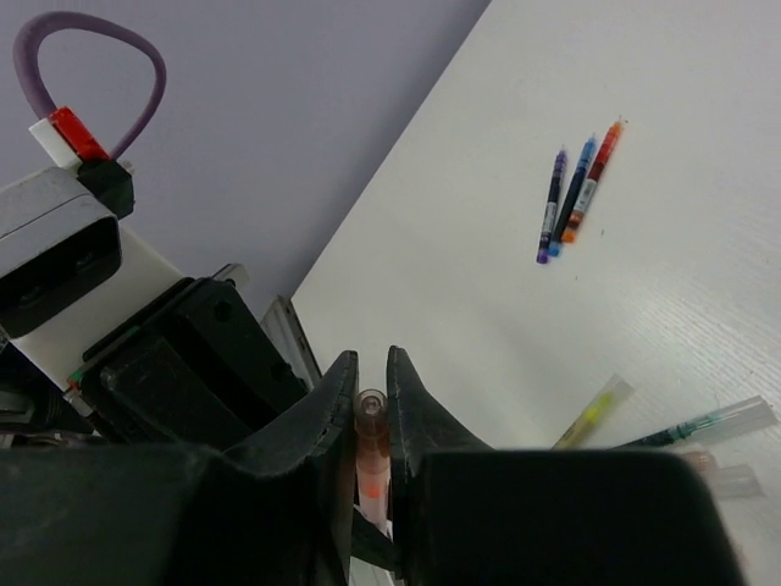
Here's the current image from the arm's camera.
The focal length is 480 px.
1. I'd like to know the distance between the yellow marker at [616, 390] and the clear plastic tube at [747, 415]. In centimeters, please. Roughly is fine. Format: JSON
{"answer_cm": 8}
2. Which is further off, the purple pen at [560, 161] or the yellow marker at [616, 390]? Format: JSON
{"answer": "purple pen"}
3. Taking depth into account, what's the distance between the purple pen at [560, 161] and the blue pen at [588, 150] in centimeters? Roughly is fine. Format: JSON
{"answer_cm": 3}
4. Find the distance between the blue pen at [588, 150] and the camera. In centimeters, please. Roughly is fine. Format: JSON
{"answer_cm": 43}
